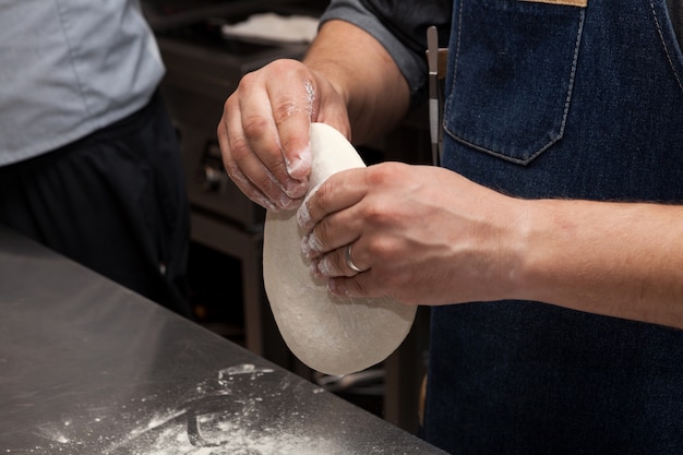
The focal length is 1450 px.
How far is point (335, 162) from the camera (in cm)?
90.2
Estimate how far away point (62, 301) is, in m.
1.040
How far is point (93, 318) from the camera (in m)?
1.015
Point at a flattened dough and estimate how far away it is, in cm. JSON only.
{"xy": [311, 300], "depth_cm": 96.2}
